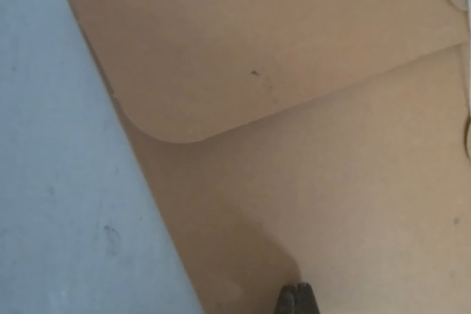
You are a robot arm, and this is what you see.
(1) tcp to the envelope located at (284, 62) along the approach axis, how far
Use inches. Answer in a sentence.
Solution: The envelope located at (284, 62) lies ahead of the gripper tips, along the gripper axis, by 0.9 in.
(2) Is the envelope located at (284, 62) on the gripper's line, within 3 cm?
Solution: No.
